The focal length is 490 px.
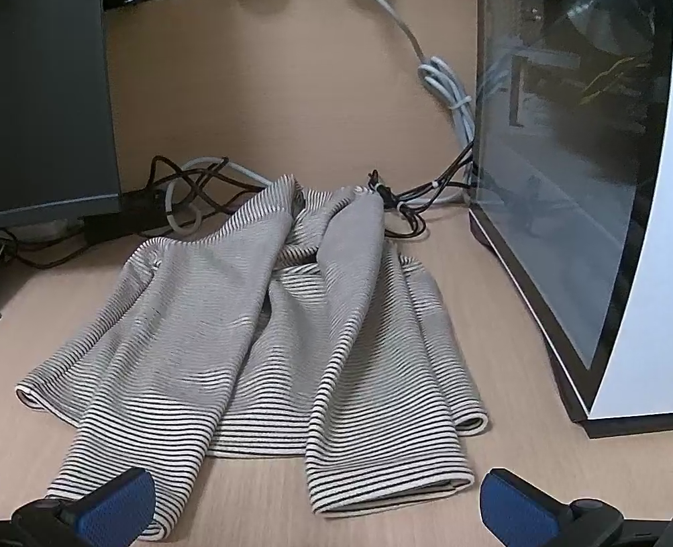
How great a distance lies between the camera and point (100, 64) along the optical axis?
1.262 ft

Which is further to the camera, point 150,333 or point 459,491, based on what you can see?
point 150,333

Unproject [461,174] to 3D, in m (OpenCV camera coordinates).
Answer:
(0.155, -0.127, 0.610)

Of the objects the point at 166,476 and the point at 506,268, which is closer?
the point at 166,476

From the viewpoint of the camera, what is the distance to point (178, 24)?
546 millimetres

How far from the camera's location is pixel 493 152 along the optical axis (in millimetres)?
484

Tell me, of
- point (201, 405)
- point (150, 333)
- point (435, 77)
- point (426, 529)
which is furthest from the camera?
point (435, 77)

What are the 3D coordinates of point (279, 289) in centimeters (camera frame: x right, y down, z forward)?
(-5.0, 1.4, 43.9)

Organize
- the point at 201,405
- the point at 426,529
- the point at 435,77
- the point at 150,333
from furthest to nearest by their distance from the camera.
1. the point at 435,77
2. the point at 150,333
3. the point at 201,405
4. the point at 426,529

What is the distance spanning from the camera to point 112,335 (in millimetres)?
406

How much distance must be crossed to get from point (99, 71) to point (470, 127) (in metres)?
0.408

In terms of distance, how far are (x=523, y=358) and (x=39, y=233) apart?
1.949 ft

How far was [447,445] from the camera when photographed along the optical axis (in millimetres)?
287

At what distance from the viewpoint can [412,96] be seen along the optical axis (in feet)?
1.914

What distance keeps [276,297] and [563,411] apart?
0.828ft

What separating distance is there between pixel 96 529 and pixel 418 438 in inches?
9.41

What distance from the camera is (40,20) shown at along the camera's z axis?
0.364 metres

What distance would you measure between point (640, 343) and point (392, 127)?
1.394 feet

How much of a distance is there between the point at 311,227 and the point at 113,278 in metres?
0.221

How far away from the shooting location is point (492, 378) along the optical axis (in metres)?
0.358

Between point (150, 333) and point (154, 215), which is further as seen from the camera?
point (154, 215)

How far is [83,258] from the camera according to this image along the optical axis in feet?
1.845

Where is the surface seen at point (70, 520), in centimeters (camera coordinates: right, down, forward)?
(-5.0, 4.5, 7.6)
